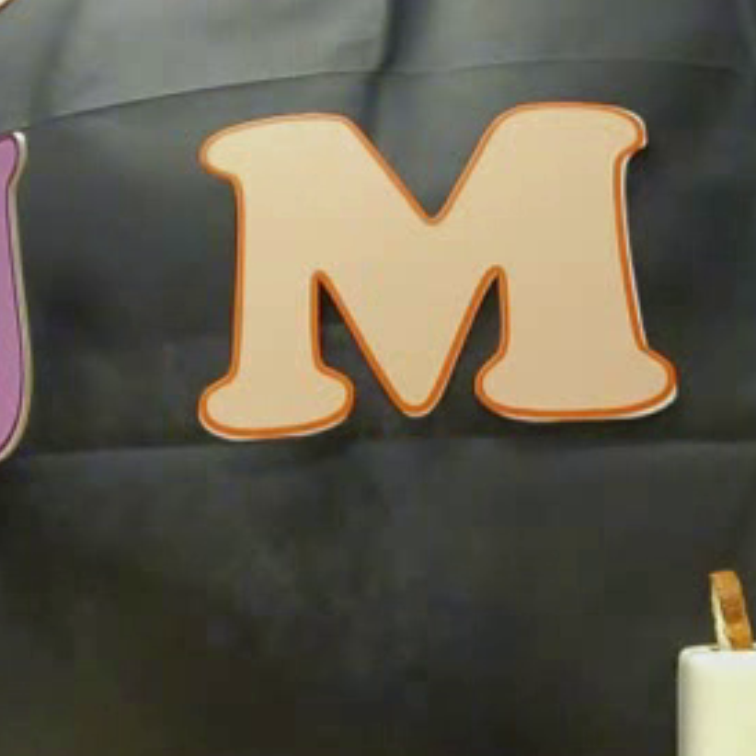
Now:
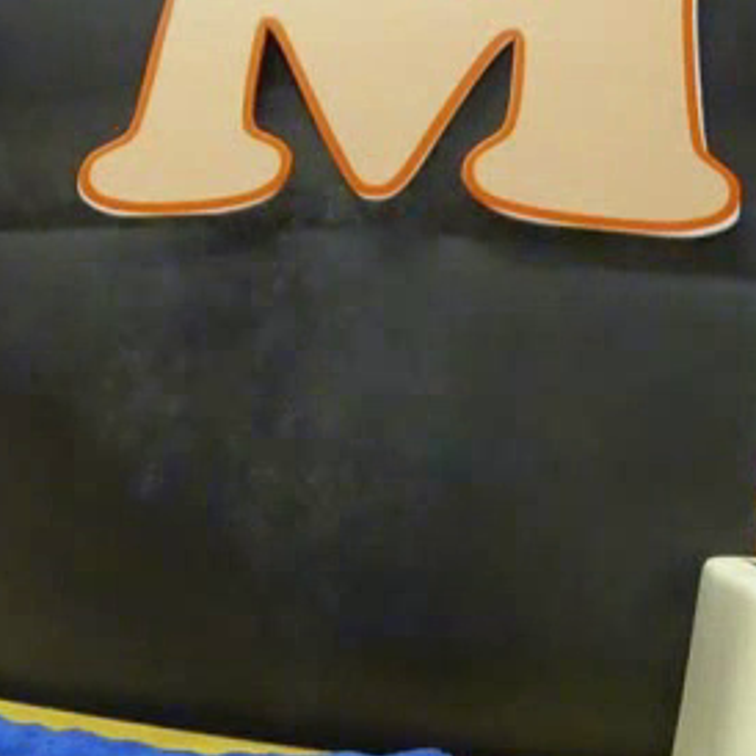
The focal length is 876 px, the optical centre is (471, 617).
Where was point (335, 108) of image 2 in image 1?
[378, 345]
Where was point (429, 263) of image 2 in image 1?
[460, 457]
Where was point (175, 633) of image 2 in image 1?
[302, 742]
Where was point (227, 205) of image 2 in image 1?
[312, 428]
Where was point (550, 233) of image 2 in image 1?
[543, 426]
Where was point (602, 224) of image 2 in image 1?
[580, 416]
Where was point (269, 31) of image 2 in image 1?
[320, 282]
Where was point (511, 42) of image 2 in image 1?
[496, 277]
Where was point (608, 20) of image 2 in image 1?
[563, 246]
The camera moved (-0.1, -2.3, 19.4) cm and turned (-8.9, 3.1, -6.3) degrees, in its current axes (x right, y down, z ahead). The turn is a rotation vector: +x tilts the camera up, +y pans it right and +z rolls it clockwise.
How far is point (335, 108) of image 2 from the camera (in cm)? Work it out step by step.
In image 1: (378, 345)
Lens distortion: too large to triangulate
Depth ≈ 42.9 cm
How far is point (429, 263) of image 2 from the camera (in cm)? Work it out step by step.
In image 1: (460, 457)
Lens distortion: too large to triangulate
Depth ≈ 46.1 cm
